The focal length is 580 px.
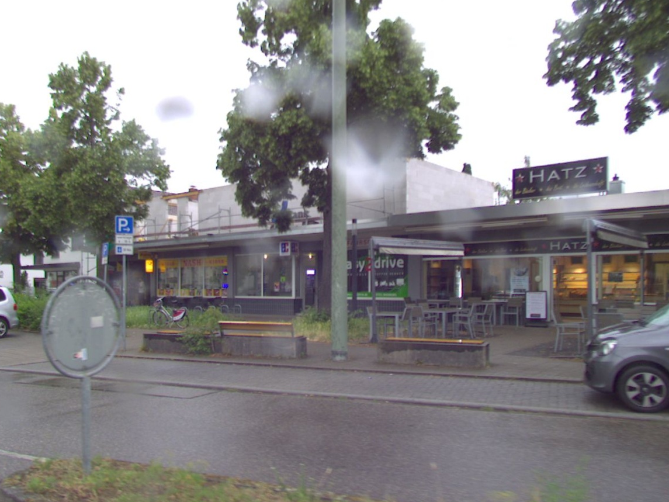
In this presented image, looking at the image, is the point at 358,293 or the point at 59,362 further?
the point at 358,293

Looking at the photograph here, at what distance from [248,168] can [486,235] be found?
8.84 metres

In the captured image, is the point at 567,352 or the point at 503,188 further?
the point at 503,188

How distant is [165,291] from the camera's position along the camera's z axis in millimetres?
32259

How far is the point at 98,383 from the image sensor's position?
31.8ft

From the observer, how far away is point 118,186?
76.2 ft

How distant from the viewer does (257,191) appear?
63.8ft

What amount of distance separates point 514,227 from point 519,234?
314 mm

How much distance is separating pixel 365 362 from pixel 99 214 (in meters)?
15.8

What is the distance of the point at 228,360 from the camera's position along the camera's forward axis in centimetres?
1178

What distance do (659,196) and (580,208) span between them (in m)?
2.01

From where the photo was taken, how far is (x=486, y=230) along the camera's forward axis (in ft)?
69.6

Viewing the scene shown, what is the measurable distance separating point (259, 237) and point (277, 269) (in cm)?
584

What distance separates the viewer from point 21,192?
2315cm

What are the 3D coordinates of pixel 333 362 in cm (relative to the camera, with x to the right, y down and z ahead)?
(-3, 215, 1146)

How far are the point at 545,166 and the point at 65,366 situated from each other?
15157 millimetres

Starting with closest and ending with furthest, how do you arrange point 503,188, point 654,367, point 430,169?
point 654,367 < point 430,169 < point 503,188

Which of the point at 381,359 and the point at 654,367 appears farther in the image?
the point at 381,359

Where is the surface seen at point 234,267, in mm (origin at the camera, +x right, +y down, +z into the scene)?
(-5050, 790, 28832)

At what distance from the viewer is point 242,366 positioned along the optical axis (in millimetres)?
11220

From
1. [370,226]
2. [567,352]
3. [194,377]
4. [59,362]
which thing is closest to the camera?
[194,377]

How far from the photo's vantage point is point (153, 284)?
107ft

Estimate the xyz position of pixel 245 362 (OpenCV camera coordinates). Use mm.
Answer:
(-1832, 2211, 11694)
